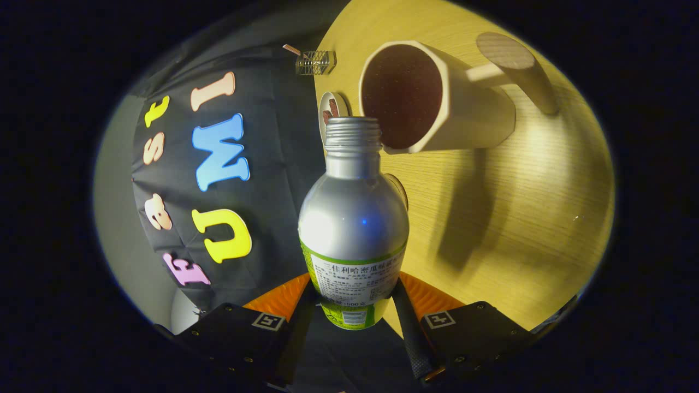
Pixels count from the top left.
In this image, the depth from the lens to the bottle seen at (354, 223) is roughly 8 cm.
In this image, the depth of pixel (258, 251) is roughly 72 cm.
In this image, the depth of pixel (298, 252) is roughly 79 cm.
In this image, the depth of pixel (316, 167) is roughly 74 cm.
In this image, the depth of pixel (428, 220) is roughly 26 cm.
